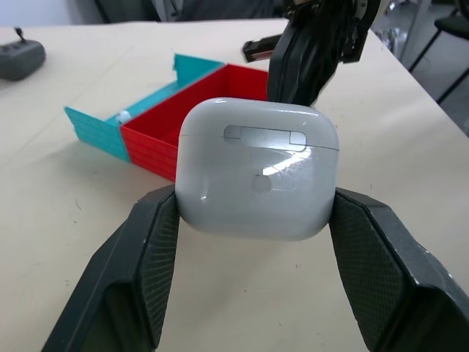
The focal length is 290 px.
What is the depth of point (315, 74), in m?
0.148
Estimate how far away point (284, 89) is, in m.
0.144
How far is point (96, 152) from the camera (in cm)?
32.2
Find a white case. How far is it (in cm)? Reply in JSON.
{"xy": [258, 160], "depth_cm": 9.2}
